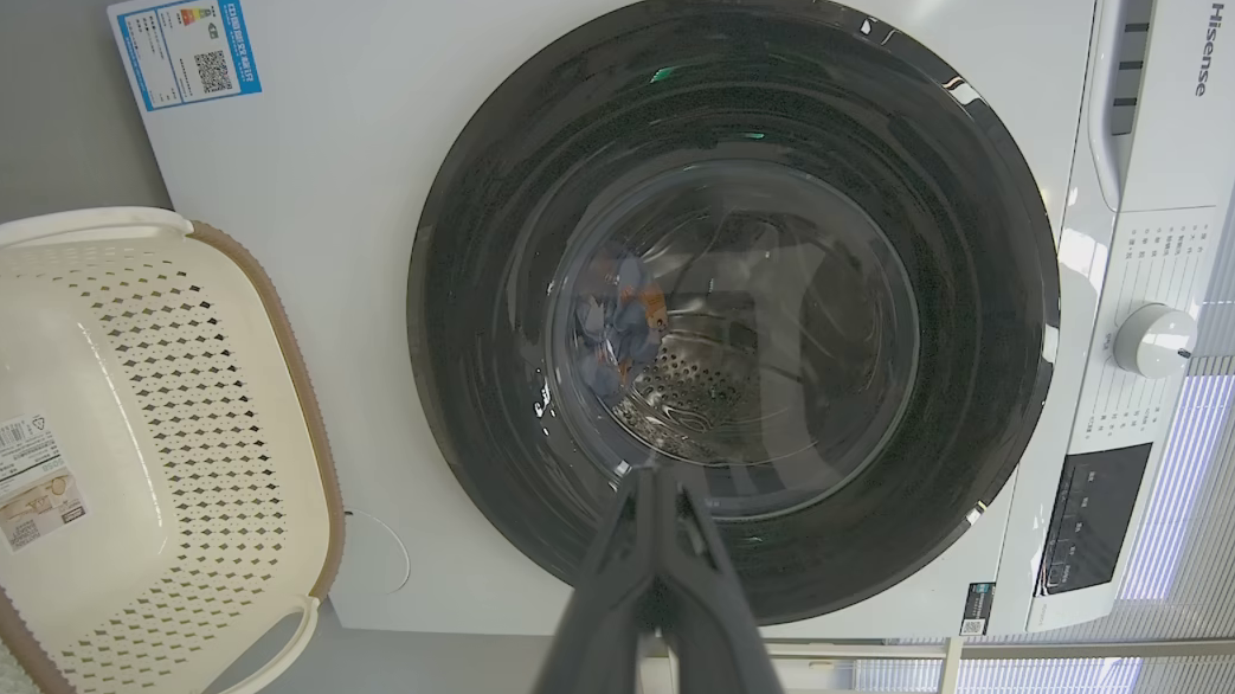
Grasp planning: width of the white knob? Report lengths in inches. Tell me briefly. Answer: About 2 in across.
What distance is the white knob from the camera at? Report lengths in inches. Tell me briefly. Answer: The depth is 15 in.
